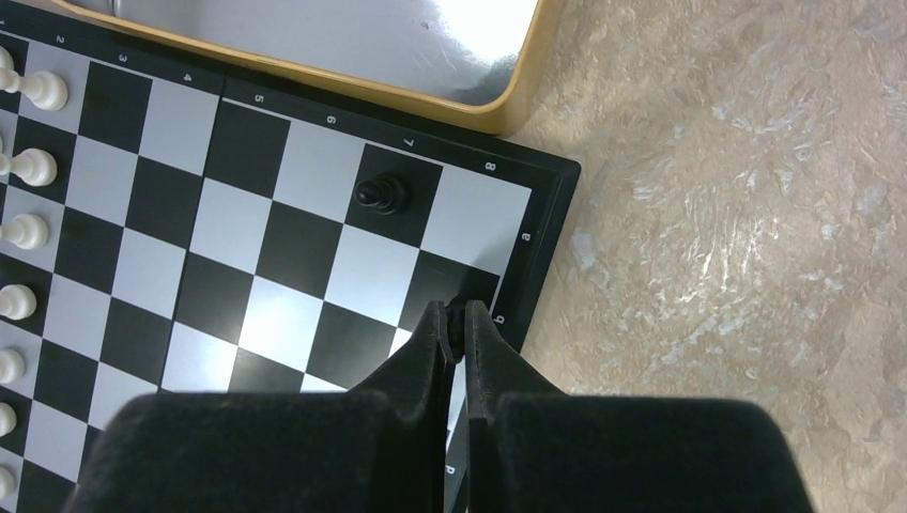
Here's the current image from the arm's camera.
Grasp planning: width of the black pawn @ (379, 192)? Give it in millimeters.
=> 14 millimeters
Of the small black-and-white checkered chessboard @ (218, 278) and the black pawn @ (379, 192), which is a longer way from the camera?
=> The small black-and-white checkered chessboard
